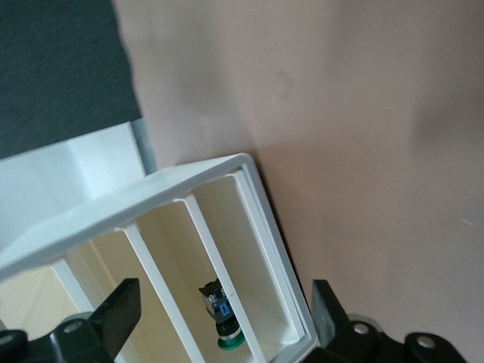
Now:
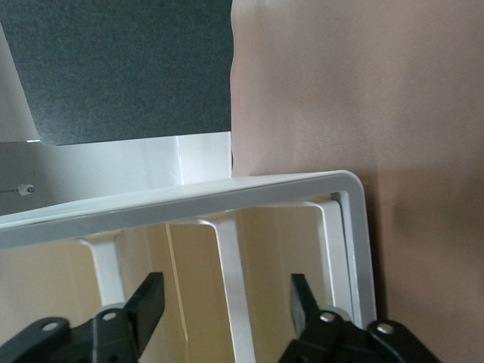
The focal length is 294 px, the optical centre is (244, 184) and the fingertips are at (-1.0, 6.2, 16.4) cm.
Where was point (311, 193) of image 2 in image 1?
[226, 170]
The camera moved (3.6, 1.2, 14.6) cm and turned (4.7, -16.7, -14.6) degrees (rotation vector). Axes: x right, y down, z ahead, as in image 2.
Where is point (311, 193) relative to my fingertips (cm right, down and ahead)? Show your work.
Match in image 1: (226, 170)
Lens distortion: small
With the camera's turn undone = (226, 170) rotated by (-4.7, 16.7, 14.6) degrees = (313, 201)
Shift in y = 201 - 193 = 8 px, too small to triangulate
Depth ~ 17.4 cm
Right of the camera = (x - centre x) * depth / focal length = (311 - 244) * 17.4 / 294 = 4.0 cm
Down from the camera = (y - centre y) * depth / focal length = (193 - 184) * 17.4 / 294 = 0.5 cm
From the fingertips = (right, down, depth) - fingertips = (4.0, 0.5, 17.4) - (-1.0, 6.2, 16.4) = (5.0, -5.7, 1.0) cm
Is that point where the fingertips would close? no
